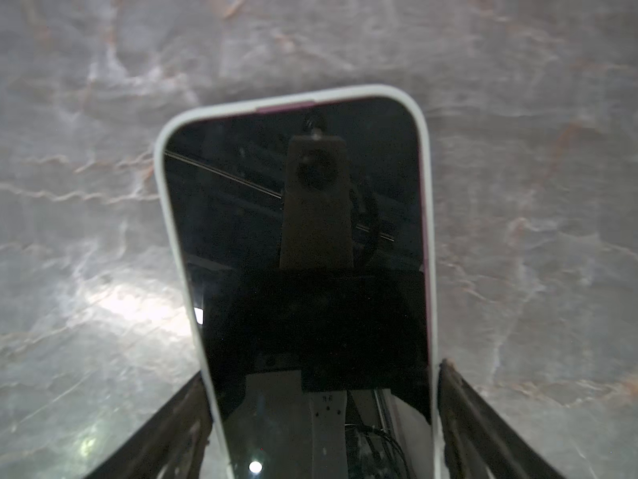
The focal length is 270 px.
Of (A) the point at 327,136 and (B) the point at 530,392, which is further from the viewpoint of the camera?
(B) the point at 530,392

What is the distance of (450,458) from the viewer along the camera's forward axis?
8.5cm

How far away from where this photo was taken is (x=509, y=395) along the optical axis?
0.346 feet

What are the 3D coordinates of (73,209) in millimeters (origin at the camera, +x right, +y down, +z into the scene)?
(-76, -9, 85)

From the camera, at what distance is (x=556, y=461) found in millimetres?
114

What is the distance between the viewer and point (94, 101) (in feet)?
0.259

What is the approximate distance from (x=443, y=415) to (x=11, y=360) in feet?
0.478

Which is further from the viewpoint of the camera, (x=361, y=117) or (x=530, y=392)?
(x=530, y=392)

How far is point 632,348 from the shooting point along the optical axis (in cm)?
10.3

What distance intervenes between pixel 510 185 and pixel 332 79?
6.6cm

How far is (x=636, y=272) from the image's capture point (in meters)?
0.096

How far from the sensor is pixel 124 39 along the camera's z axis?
0.248 ft

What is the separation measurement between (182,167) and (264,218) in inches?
1.11

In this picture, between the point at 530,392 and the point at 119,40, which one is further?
the point at 530,392

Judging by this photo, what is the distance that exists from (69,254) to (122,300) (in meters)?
0.021

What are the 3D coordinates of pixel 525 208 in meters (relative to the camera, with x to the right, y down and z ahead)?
(0.070, -0.010, 0.090)

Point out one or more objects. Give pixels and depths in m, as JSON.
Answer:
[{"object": "pale case", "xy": [425, 160], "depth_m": 0.084}]

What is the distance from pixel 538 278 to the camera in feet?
0.313
